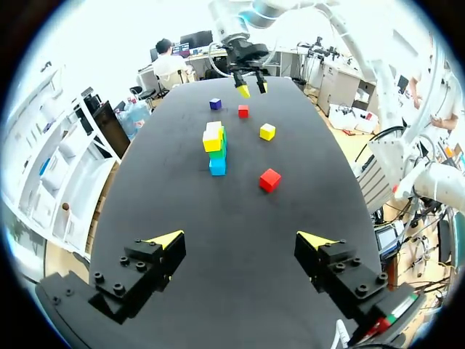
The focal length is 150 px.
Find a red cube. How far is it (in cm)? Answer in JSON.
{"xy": [270, 178], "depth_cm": 29.3}
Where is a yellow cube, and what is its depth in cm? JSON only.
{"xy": [212, 142], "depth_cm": 28.1}
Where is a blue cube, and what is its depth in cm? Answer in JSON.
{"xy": [215, 103], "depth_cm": 49.0}
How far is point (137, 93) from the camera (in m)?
1.639
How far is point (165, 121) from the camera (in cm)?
49.6
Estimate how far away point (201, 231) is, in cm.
26.5
